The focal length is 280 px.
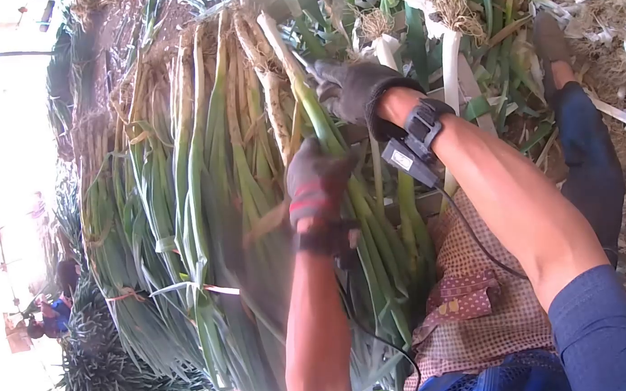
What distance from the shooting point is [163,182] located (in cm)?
54.2

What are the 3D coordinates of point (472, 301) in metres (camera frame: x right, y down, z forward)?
(0.213, 0.139, 0.304)

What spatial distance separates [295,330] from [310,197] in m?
0.161

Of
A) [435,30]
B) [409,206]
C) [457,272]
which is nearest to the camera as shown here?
[435,30]

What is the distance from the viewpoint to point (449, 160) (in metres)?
0.235

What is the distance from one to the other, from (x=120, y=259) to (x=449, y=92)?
886 millimetres

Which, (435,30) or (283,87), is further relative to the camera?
(283,87)

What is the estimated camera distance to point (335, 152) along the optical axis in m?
0.412

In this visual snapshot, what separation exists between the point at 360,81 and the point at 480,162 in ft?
0.527

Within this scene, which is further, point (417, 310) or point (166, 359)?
point (166, 359)

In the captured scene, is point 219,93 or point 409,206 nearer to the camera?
point 409,206

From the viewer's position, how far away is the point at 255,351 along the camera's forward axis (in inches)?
18.20

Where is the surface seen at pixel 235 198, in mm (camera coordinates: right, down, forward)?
(-136, 4, 470)

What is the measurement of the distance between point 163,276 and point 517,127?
0.995m

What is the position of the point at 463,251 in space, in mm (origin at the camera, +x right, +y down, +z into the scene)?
(211, 76, 342)

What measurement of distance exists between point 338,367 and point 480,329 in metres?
0.213

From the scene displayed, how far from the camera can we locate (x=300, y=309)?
295 millimetres

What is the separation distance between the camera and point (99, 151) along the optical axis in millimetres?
673

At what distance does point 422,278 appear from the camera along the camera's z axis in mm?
465

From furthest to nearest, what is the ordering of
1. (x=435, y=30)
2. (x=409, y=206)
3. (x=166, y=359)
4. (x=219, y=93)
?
(x=166, y=359), (x=219, y=93), (x=409, y=206), (x=435, y=30)

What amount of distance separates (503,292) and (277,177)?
40.9cm

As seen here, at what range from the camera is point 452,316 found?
328mm

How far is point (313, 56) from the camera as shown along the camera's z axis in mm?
484
